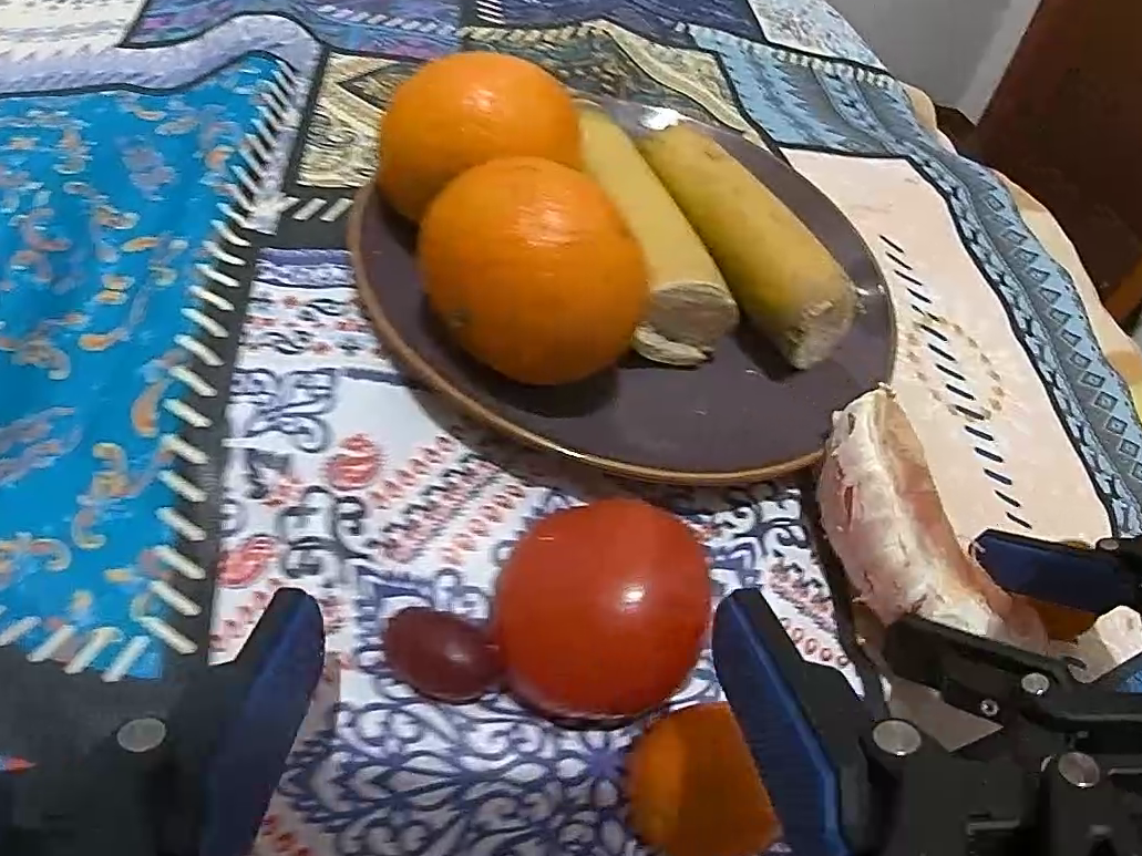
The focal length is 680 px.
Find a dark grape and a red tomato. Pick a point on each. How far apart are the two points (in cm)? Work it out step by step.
Dark grape: at (442, 653), depth ~ 14.1 cm
Red tomato: at (599, 607), depth ~ 12.8 cm
Gap across the image ~ 3.5 cm
Depth gap = 14.1 - 12.8 = 1.3 cm
Total distance = sqrt(gap across the image**2 + depth gap**2) = sqrt(3.5**2 + 1.3**2) = 3.7 cm
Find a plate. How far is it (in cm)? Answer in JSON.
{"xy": [629, 431], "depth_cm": 19.0}
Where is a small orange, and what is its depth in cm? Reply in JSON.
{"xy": [699, 782], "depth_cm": 11.6}
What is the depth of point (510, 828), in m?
0.130
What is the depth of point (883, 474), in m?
0.157
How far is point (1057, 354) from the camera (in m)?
0.270
